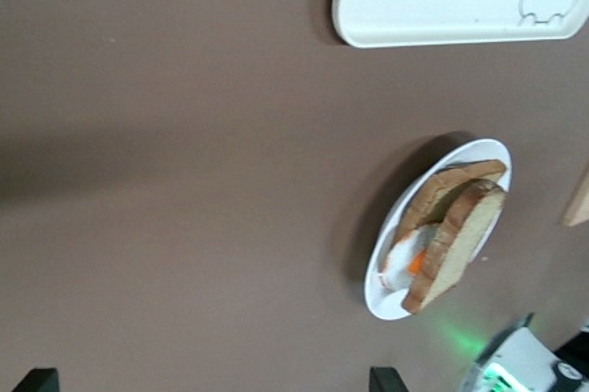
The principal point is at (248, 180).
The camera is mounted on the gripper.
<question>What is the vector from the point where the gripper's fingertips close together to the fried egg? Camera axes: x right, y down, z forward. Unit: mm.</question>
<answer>(170, 18, 372)</answer>
